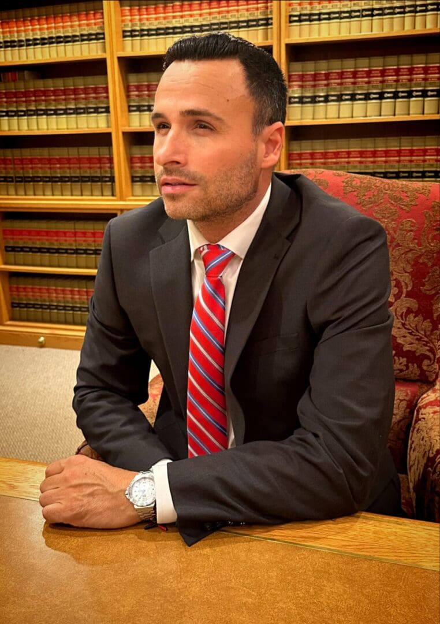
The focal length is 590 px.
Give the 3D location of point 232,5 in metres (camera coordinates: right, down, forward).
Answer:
(0.06, -1.59, 3.06)

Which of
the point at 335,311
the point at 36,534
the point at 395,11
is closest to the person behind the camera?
the point at 36,534

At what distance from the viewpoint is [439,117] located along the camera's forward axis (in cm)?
284

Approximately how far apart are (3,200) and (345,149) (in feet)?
6.93

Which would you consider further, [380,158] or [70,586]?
[380,158]

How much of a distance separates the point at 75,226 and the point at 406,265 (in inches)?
103

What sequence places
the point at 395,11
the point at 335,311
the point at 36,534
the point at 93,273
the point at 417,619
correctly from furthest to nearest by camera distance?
the point at 93,273 > the point at 395,11 > the point at 335,311 > the point at 36,534 > the point at 417,619

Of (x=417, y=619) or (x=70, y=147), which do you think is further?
(x=70, y=147)

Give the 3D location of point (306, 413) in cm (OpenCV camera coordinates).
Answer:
(15, 17, 101)

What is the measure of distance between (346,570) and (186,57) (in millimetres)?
913

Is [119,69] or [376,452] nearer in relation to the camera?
[376,452]

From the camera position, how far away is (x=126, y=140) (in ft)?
11.2

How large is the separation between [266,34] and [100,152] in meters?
1.18

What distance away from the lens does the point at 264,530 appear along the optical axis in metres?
0.86

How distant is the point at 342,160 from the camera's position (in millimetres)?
3133

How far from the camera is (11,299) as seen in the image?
3.97 meters

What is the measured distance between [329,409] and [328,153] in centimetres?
242

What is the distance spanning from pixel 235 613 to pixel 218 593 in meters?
0.04

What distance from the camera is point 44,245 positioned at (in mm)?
3773

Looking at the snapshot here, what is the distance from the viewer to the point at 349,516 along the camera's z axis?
0.90 meters

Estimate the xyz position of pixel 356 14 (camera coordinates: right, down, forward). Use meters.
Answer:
(0.66, -1.44, 2.86)

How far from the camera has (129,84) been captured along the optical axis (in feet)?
11.0

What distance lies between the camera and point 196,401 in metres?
1.20
